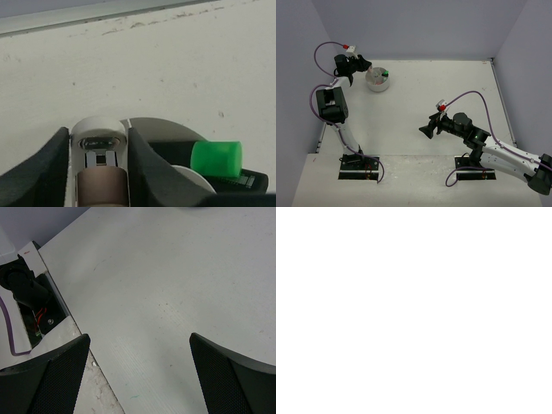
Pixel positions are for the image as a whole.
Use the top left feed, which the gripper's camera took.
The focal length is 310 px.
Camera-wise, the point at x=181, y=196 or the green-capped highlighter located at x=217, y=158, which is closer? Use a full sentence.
Between the point at x=181, y=196 and the green-capped highlighter located at x=217, y=158, the one more in the foreground is the point at x=181, y=196.
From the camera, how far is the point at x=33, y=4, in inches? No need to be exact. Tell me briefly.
The point at x=33, y=4 sits 14 in from the camera.
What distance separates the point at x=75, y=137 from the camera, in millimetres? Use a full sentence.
Along the camera's viewing axis, the point at x=75, y=137 is 133 mm out.
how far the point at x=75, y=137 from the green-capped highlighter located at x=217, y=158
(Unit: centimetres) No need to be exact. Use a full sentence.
The actual distance between the point at x=75, y=137 and the green-capped highlighter located at x=217, y=158 is close to 12 cm.
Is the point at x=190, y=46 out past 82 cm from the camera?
no
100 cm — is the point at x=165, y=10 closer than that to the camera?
yes
